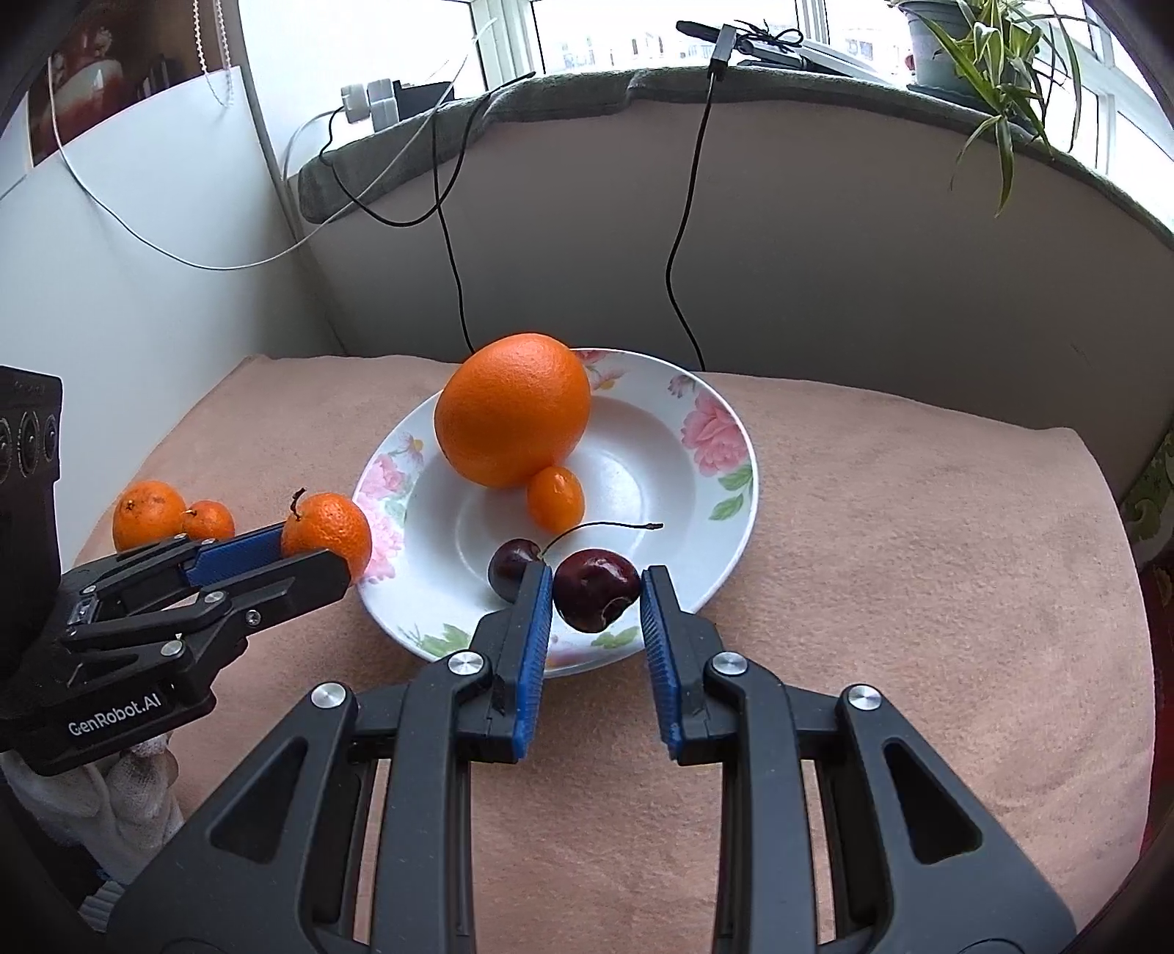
The big round orange near (515, 409) and the tiny orange fruit near (556, 505) are 4 cm apart.
The width across the big round orange near (515, 409) works out to 7 cm.
For the big round orange near (515, 409) versus the flowered plate near (662, 452), closer to the camera is the big round orange.
